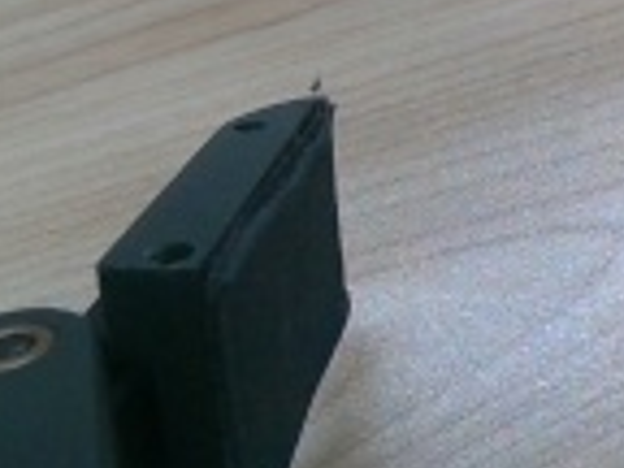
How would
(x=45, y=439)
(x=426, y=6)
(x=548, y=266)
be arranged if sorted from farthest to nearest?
1. (x=426, y=6)
2. (x=548, y=266)
3. (x=45, y=439)

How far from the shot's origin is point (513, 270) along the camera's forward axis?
12.8 centimetres

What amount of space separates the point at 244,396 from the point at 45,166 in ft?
0.24

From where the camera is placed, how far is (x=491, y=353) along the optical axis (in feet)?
0.40

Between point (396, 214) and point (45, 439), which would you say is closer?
point (45, 439)

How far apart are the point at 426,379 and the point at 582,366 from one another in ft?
0.07

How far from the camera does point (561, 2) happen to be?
0.485 feet

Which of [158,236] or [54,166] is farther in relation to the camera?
[54,166]

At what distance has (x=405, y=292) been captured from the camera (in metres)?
0.13

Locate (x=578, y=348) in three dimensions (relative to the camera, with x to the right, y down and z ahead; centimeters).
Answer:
(3.5, 1.5, 12.1)

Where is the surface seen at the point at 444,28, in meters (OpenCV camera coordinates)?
(0.021, -0.033, 0.148)

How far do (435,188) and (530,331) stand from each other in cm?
2.6

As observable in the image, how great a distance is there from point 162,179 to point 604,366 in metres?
0.07

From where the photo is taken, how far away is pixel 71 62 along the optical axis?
153 millimetres

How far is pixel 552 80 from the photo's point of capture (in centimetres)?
14.1

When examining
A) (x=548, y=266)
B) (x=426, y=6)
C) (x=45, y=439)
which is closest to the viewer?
(x=45, y=439)

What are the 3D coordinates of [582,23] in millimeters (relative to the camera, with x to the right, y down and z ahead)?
(43, -34, 146)

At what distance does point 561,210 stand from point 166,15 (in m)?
0.07

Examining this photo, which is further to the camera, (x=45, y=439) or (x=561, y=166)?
(x=561, y=166)

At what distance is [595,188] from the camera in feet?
0.43

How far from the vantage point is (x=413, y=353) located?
0.409ft

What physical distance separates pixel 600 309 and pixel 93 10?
9.1cm

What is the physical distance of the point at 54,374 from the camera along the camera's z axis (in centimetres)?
7.4
